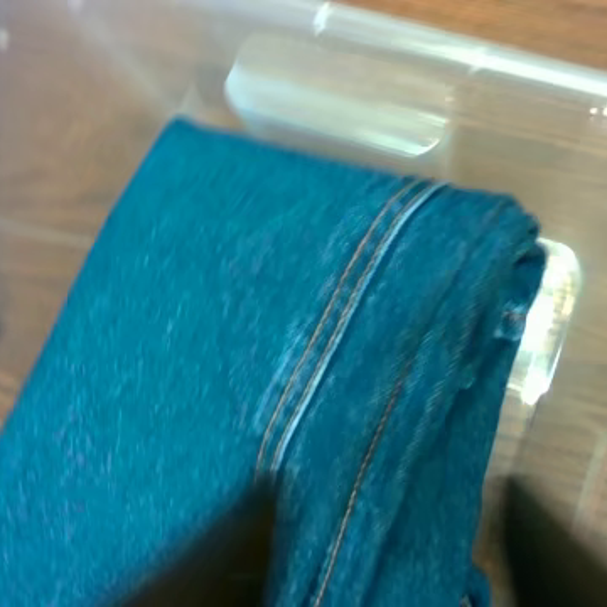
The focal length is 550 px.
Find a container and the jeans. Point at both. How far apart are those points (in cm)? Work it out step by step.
Container: at (381, 93), depth ≈ 19.2 cm
Jeans: at (277, 309), depth ≈ 20.2 cm
Gap in the image plane ≈ 8.5 cm
Depth gap = 20.2 − 19.2 = 1.0 cm
Distance = √(gap in the image plane² + depth gap²) = √(8.5² + 1.0²) = 8.6 cm
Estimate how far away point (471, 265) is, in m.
0.19
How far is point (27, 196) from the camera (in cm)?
32.4
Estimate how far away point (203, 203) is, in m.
0.23
